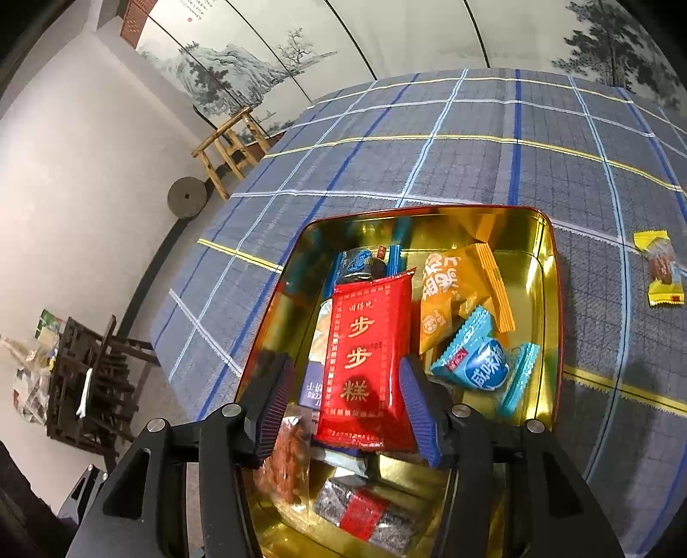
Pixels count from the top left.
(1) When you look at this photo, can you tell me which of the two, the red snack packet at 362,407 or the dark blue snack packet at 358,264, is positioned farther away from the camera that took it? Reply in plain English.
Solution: When the red snack packet at 362,407 and the dark blue snack packet at 358,264 are compared by camera distance, the farther is the dark blue snack packet.
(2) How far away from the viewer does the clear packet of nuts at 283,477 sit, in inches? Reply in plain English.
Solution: The clear packet of nuts at 283,477 has a depth from the camera of 5.4 inches.
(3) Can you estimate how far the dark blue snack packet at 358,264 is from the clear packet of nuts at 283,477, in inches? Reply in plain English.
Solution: The 3D distance between the clear packet of nuts at 283,477 and the dark blue snack packet at 358,264 comes to 6.3 inches.
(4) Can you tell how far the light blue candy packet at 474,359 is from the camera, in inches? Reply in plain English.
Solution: In this image, the depth of the light blue candy packet at 474,359 is roughly 4.8 inches.
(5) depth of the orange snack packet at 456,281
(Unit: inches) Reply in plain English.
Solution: Relative to the camera, the orange snack packet at 456,281 sits at a depth of 5.4 inches.
